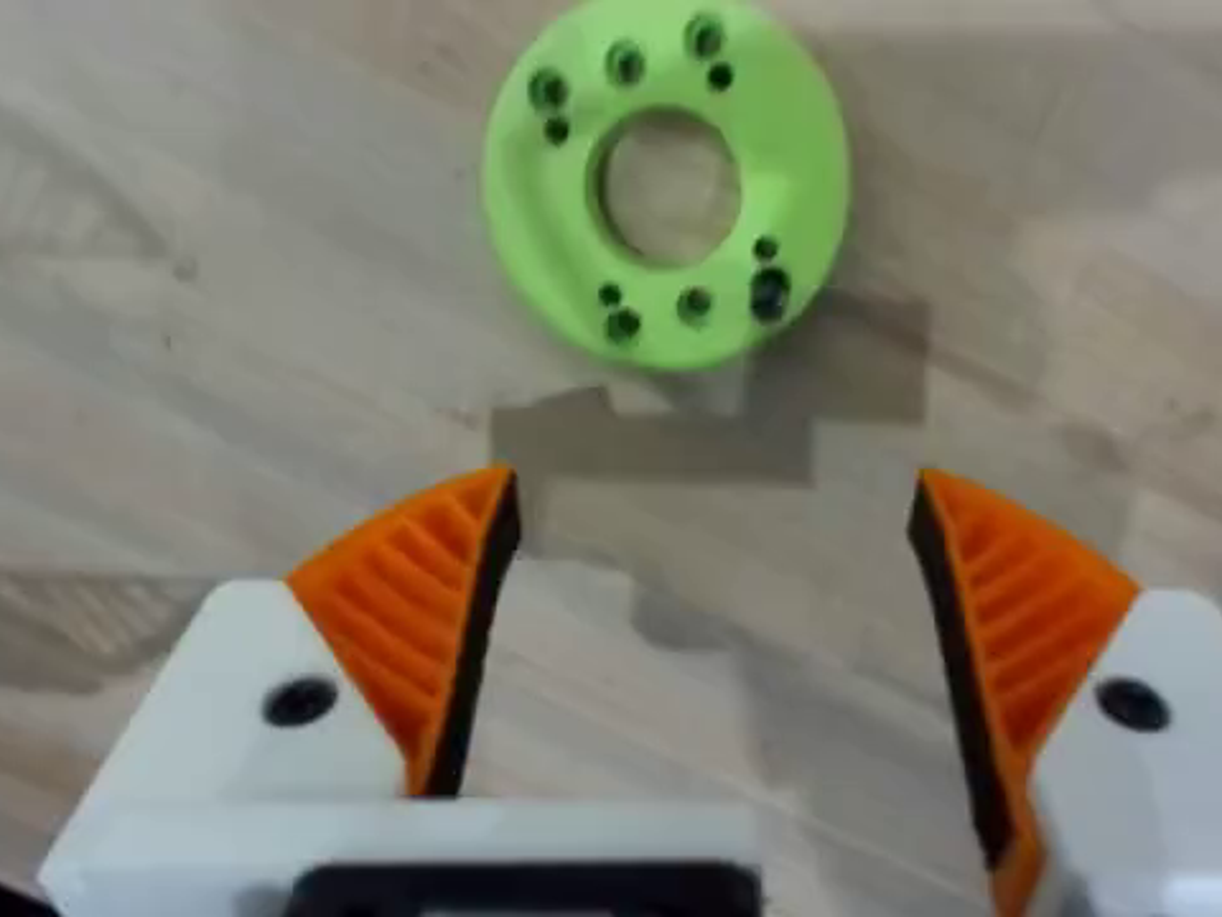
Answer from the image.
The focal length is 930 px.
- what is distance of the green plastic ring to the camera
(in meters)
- Approximately 0.216 m.
